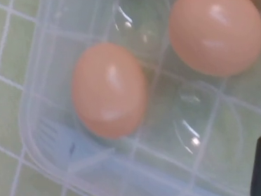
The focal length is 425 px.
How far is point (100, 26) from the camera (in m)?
0.265
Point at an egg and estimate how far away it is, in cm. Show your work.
Pixel: (109, 89)
Edge pixels: (109, 43), (109, 137)
Span in pixels = 137 − 43 = 94 px
Actual span ≈ 5.2 cm
Depth = focal length × actual span ÷ span in pixels = 425 × 5.2 ÷ 94 = 23.5 cm
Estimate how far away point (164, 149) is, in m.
0.254
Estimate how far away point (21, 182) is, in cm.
30.0
